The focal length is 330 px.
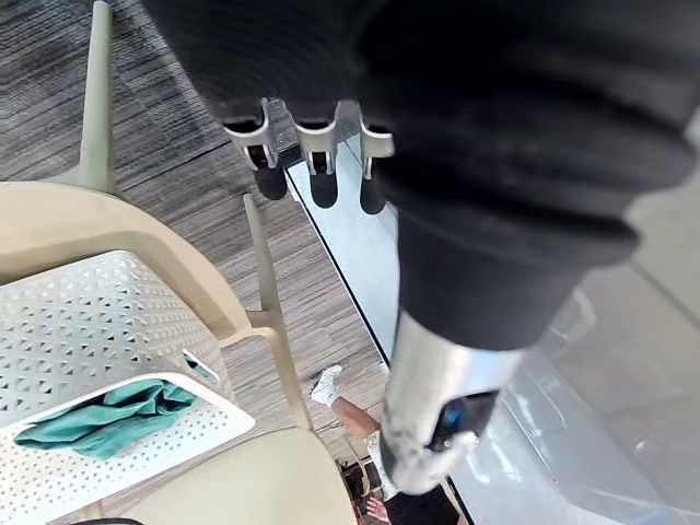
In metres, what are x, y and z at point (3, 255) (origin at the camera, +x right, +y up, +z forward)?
(-0.292, 0.013, 0.267)

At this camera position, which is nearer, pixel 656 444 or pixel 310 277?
pixel 656 444

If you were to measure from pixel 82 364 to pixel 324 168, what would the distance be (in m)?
0.266

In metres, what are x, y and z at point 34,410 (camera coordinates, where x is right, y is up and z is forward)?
(-0.251, -0.108, 0.251)

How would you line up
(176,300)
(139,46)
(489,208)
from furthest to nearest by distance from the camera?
(139,46) > (176,300) > (489,208)

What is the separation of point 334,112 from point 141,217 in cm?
26.6

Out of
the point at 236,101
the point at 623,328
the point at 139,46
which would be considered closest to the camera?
the point at 236,101

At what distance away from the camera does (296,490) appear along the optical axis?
46.9 cm

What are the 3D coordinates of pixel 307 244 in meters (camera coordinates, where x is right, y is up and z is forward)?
(-0.160, 0.083, 1.017)

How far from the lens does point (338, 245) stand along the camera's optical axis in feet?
1.966

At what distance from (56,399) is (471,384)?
1.061 ft

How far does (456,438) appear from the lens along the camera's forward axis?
9.2 cm

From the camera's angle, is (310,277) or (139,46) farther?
(310,277)

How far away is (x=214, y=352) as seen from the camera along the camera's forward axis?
0.432 meters

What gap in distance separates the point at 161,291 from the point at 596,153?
38.4 centimetres

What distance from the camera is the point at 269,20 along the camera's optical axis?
1.99 inches

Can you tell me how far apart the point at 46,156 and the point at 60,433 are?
458mm

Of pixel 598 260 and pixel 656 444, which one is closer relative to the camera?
pixel 598 260

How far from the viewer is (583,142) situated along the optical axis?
50 mm

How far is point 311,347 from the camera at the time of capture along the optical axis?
5.399ft

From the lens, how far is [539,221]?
54 millimetres

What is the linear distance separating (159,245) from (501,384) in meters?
0.345

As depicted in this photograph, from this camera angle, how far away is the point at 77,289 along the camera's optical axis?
0.961 ft
